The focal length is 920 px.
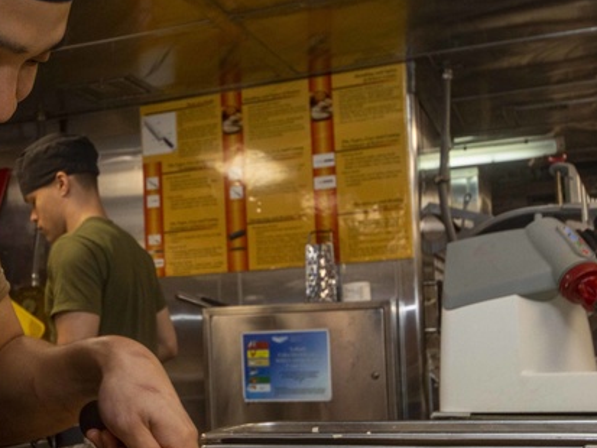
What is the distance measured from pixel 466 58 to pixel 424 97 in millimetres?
396

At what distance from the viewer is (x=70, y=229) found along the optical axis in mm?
3498

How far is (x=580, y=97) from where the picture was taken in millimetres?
5208

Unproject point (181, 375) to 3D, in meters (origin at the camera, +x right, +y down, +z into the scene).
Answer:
(-0.58, 0.75, 4.47)

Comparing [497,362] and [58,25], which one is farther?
[497,362]

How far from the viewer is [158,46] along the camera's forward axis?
3.93 m

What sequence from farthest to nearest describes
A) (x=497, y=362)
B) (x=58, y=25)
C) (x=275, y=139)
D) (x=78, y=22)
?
(x=275, y=139)
(x=78, y=22)
(x=497, y=362)
(x=58, y=25)

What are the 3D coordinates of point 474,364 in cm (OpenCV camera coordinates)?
(38, 31, 209)

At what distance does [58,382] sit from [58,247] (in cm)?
198

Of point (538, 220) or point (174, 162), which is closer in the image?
point (538, 220)

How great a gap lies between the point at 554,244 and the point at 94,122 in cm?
328

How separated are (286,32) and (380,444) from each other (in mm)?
2696

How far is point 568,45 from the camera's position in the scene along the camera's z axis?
4.35m

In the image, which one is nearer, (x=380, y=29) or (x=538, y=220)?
(x=538, y=220)

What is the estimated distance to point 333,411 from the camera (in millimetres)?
3834

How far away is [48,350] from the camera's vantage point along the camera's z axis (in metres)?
1.38

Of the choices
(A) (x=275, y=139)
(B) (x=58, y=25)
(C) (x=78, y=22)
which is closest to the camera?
(B) (x=58, y=25)

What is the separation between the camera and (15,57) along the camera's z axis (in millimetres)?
1017

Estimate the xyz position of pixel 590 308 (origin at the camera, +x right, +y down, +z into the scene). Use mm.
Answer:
(593, 180, 2013)

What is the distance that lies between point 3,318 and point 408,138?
3.11 metres

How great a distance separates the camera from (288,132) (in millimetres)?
4500

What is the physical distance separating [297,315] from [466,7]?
1.39m

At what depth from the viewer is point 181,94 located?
4.66 meters
